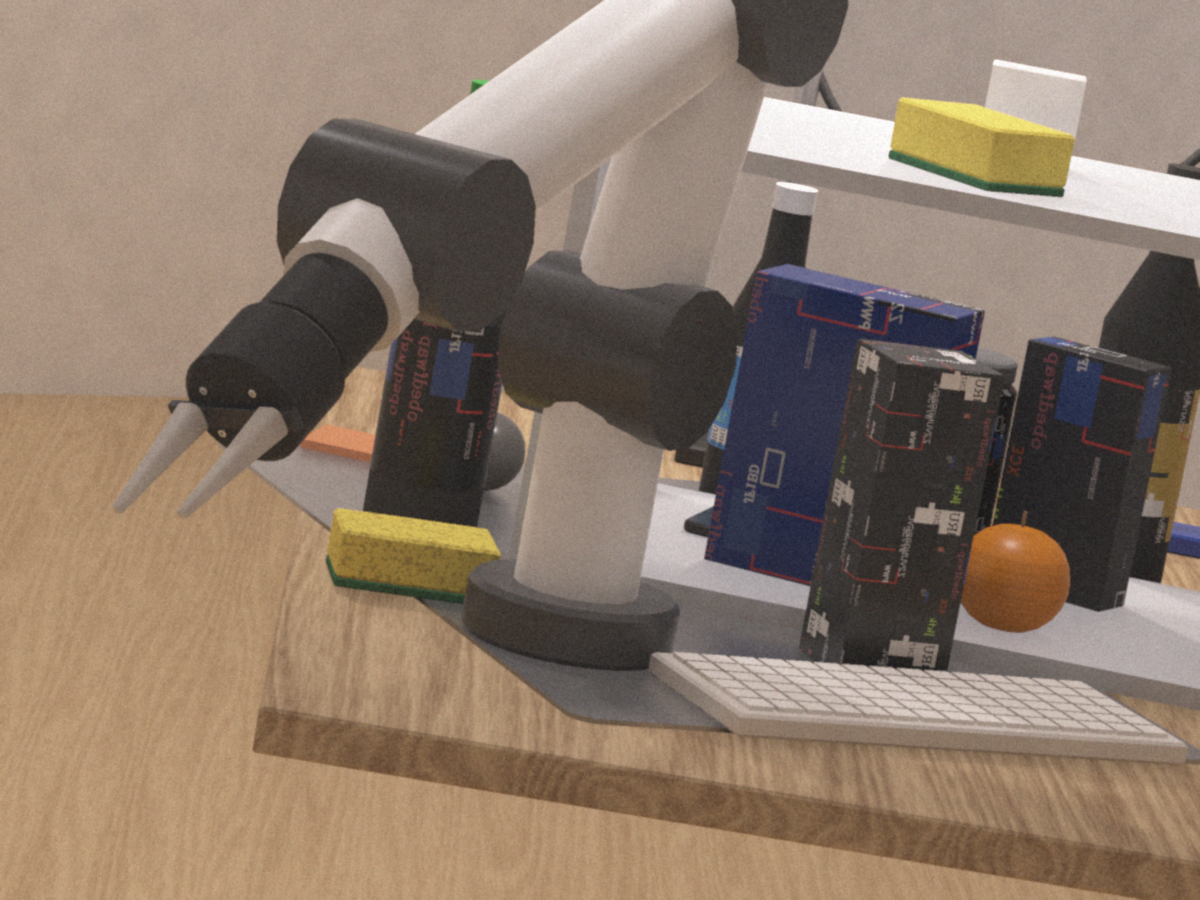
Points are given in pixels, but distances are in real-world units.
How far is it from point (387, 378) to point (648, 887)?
1.726 metres

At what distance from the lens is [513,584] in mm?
2903

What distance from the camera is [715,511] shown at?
316.7 cm

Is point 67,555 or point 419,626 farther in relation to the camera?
point 67,555

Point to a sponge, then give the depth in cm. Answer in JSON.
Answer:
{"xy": [981, 147], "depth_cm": 304.8}

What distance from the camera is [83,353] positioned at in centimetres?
668.5

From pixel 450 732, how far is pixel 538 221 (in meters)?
4.498

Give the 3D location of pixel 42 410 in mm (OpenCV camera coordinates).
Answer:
(-757, -54, 6548)

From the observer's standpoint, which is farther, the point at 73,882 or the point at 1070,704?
the point at 73,882

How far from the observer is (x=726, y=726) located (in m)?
2.789

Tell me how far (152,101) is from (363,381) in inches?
119.44

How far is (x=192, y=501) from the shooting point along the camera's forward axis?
2.520 m

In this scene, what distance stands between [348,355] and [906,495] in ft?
1.546

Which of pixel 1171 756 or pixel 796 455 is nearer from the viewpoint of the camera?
pixel 1171 756

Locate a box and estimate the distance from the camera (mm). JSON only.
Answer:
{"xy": [1084, 459], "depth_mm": 3228}

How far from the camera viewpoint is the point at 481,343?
3.101 m

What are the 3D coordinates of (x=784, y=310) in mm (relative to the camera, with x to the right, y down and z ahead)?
(120, -91, 3133)

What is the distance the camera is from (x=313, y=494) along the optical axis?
322.6 centimetres

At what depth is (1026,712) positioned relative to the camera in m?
2.890
